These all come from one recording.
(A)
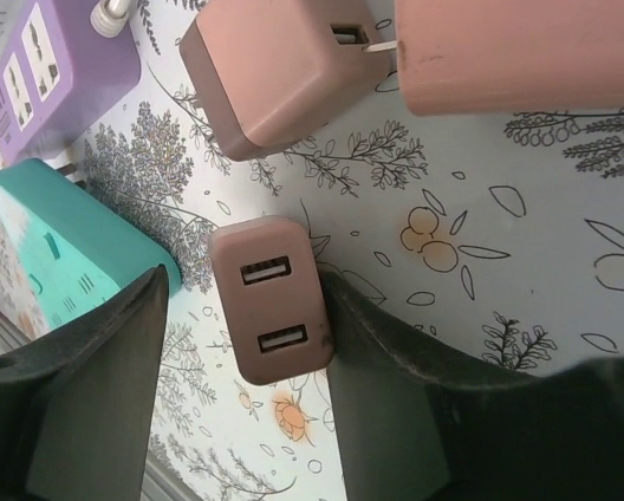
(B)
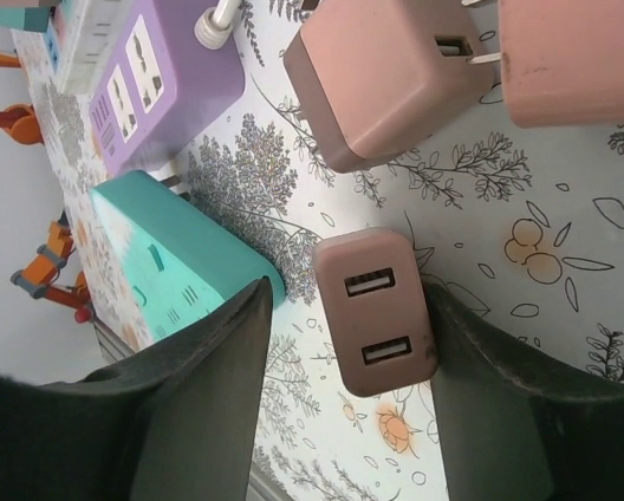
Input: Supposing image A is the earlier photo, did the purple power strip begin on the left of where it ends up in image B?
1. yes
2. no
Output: 1
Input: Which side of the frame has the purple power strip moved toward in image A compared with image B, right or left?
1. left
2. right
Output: 1
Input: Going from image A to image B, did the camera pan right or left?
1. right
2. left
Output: 2
